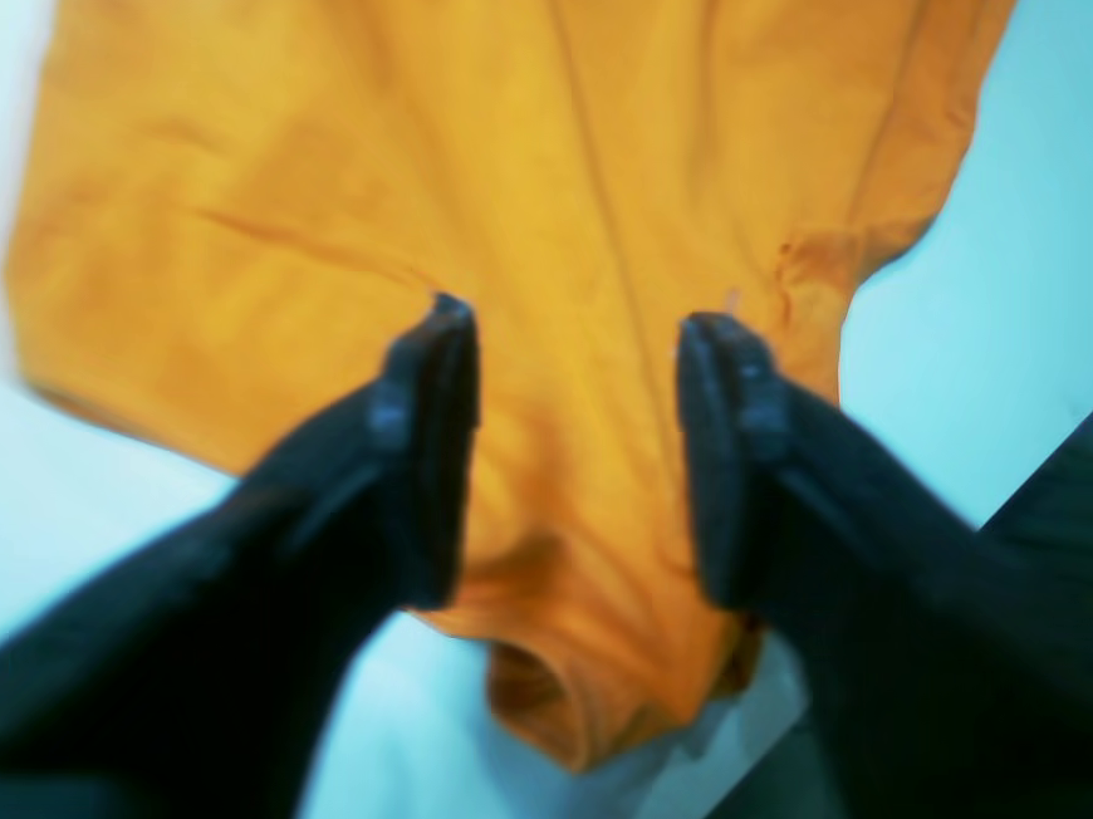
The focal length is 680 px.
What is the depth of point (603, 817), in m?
0.251
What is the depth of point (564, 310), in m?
0.254
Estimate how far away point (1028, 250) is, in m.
0.282
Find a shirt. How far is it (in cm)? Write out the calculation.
Pixel: (522, 138)
Endpoints: (50, 44), (838, 374)
Size in the image = √((838 − 50)² + (374 − 44)²) = 854 px
Actual size ≈ 31.7 cm
Depth = focal length × actual size ÷ size in the image = 680 × 31.7 ÷ 854 = 25.2 cm
